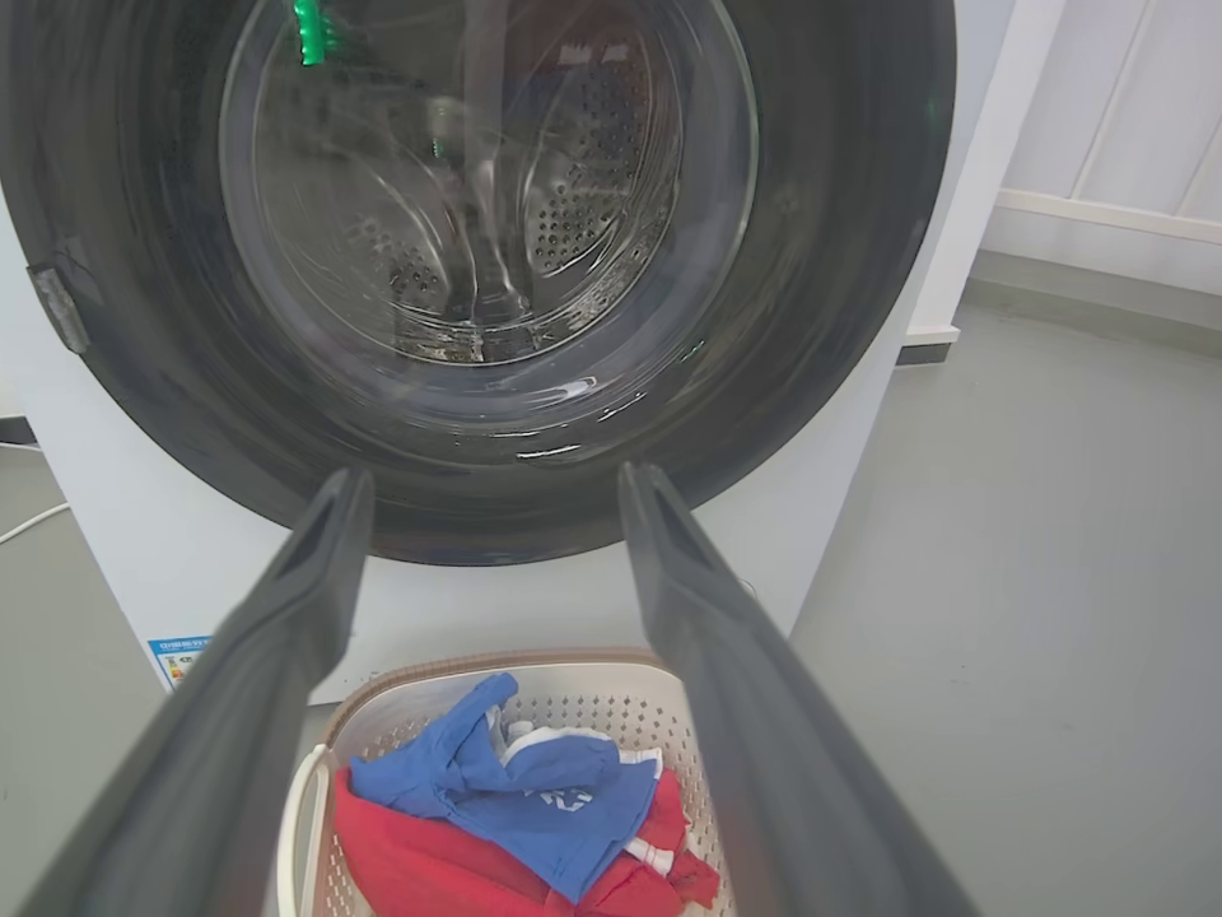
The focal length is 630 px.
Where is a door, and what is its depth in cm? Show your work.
Position in the image: (134, 320)
Edges: (35, 283), (899, 283)
Size in the image = 899 - 35 = 864 px
True size: about 47.7 cm
Distance from the camera = focal length * true size / size in the image = 630 * 47.7 / 864 = 34.8 cm
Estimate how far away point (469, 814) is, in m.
0.392
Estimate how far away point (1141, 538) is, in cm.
80.9
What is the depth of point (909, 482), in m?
0.920
